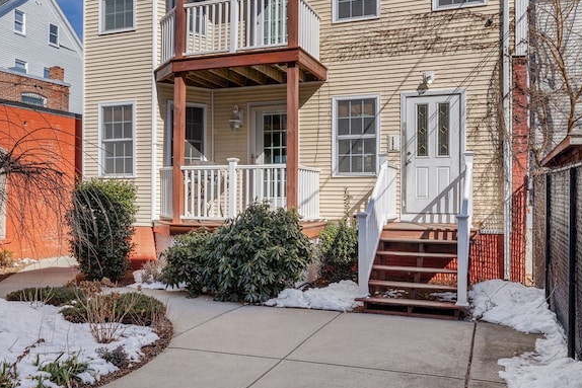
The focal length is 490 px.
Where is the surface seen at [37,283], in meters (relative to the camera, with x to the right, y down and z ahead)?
(-4.36, 1.53, 8.50)

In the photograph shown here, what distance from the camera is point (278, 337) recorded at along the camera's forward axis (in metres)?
5.16

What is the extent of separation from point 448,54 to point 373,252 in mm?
4142

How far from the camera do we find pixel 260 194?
8642mm

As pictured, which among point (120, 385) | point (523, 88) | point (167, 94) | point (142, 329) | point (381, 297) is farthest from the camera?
point (167, 94)

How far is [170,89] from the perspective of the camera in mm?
10445

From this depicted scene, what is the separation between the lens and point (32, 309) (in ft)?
18.3

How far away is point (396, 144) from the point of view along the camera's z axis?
29.6 ft

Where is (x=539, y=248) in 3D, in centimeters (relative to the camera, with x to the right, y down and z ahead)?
(376, 83, 730)

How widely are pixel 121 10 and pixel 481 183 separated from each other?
8.27 meters

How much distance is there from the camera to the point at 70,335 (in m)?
4.80

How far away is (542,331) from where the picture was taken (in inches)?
205

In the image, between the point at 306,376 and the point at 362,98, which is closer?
the point at 306,376

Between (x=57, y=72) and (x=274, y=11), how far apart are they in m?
12.5

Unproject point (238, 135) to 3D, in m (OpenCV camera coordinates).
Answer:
(-1.10, -1.24, 10.36)

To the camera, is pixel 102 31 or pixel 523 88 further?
pixel 102 31

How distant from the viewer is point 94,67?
36.0 feet

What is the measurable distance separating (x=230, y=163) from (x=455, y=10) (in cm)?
489

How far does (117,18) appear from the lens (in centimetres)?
1075

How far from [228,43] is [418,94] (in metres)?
4.02

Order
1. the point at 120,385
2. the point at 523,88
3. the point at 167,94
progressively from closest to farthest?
the point at 120,385
the point at 523,88
the point at 167,94

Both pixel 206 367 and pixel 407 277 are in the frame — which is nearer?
pixel 206 367

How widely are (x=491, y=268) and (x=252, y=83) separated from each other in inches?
230
